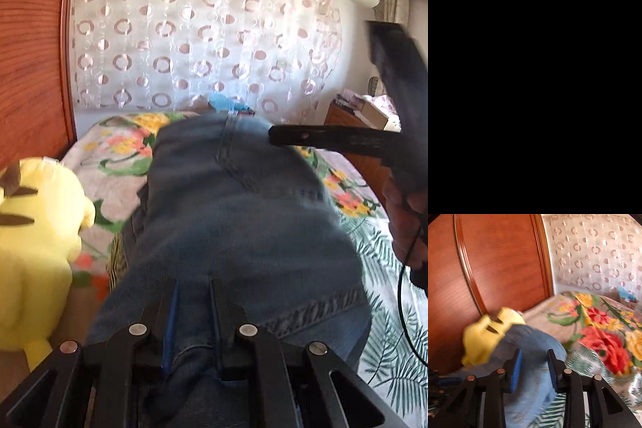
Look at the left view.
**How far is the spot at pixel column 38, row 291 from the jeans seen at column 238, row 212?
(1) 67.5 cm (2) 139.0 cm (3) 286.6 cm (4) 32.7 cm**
(4) 32.7 cm

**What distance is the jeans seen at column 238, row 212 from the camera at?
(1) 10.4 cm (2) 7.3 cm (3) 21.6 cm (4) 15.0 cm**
(4) 15.0 cm

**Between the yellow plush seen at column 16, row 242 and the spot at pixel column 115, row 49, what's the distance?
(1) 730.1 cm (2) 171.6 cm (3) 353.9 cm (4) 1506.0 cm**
(2) 171.6 cm

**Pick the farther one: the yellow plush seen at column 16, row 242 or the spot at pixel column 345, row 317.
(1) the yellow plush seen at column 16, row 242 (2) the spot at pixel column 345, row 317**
(1) the yellow plush seen at column 16, row 242

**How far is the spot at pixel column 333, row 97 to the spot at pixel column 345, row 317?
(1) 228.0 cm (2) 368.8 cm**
(1) 228.0 cm

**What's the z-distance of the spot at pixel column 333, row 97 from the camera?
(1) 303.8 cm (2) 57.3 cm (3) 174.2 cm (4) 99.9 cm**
(3) 174.2 cm

